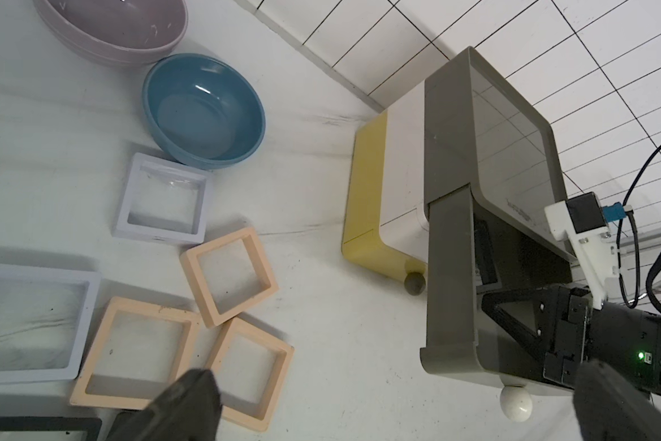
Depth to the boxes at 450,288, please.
32.1 cm
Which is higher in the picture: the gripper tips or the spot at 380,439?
the gripper tips
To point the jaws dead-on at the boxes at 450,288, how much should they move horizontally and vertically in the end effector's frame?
right: 5.7 cm; down: 14.5 cm
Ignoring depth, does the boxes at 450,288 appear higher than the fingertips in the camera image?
yes
